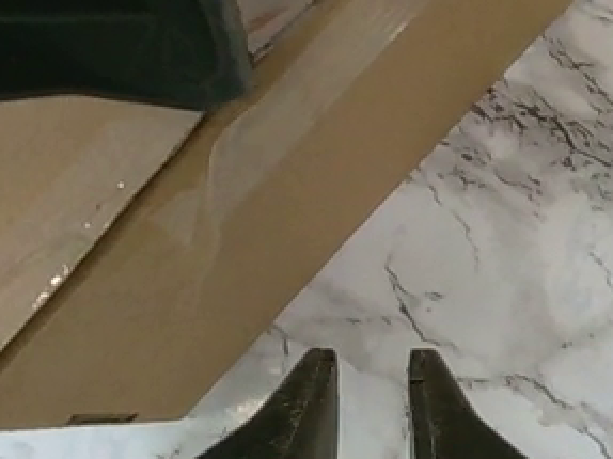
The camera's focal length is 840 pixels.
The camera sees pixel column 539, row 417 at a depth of 23.3 centimeters.
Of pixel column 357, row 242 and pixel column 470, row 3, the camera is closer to pixel column 470, row 3.
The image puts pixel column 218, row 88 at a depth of 13.8 centimeters.
